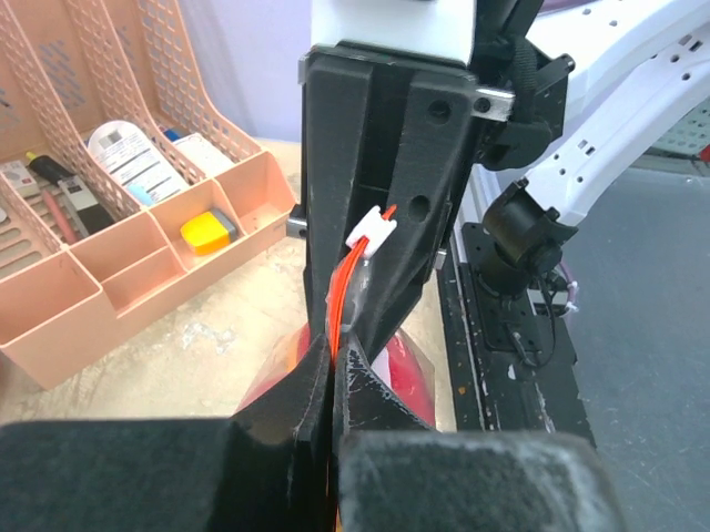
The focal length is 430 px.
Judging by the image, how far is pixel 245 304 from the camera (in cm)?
49.2

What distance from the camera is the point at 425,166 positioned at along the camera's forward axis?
0.149 m

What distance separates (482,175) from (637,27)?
1.437 feet

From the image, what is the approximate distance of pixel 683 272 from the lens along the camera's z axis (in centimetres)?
63.8

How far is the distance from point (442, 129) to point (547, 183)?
0.332 m

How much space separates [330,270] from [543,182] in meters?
0.352

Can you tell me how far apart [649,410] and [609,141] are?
0.309m

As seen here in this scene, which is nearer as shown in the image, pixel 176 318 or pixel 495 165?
pixel 495 165

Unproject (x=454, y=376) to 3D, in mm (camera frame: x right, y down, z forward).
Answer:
(104, 119, 481)

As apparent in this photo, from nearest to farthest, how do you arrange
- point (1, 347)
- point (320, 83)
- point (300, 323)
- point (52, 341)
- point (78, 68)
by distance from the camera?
point (320, 83)
point (1, 347)
point (52, 341)
point (300, 323)
point (78, 68)

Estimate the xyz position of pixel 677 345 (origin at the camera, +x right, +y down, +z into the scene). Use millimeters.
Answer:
(407, 97, 549)

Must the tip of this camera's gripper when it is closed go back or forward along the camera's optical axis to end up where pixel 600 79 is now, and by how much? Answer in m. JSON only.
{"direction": "forward", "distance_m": 0.131}

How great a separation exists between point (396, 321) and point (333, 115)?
0.089 m

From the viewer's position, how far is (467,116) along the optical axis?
0.466 ft

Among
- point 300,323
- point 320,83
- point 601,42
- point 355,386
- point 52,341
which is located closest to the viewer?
point 355,386

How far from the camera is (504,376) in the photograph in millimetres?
484

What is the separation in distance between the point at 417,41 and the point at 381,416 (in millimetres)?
129

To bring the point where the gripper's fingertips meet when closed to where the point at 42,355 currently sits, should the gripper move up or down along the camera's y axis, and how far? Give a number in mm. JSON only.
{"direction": "down", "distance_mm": 49}

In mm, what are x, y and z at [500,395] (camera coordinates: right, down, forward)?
(153, 137, 470)

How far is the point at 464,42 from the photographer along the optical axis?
0.491ft

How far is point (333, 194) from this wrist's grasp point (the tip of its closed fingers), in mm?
52

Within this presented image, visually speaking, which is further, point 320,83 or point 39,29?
point 39,29

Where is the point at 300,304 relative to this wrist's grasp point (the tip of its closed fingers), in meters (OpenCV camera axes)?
(-0.063, 0.015, 0.356)

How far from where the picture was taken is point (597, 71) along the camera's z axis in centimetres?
27.1

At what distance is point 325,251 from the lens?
157 mm

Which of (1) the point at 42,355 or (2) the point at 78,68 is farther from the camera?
(2) the point at 78,68

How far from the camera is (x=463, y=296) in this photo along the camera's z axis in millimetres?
548
